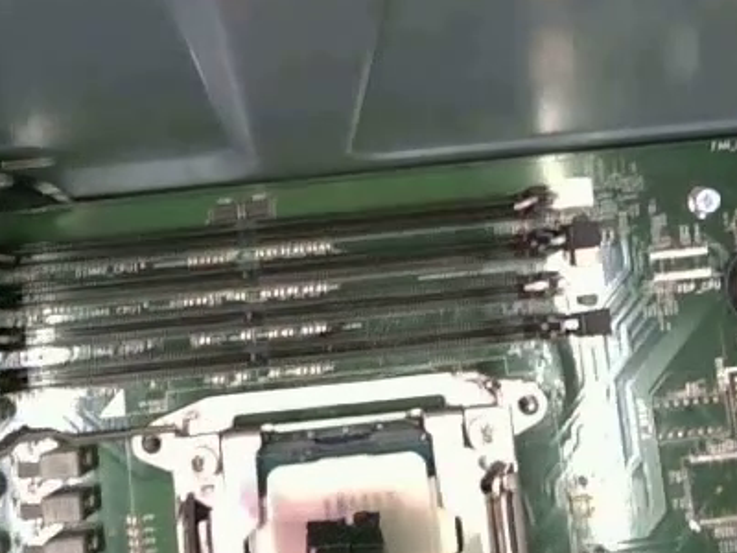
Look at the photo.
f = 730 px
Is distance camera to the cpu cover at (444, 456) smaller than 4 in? no
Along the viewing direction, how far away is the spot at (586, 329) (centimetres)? 17.4 cm
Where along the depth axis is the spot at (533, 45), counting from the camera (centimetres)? 11.9 cm
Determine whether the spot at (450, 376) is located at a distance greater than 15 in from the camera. no
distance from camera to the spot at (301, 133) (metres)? 0.154 m
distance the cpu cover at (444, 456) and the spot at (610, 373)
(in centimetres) 4.8 cm
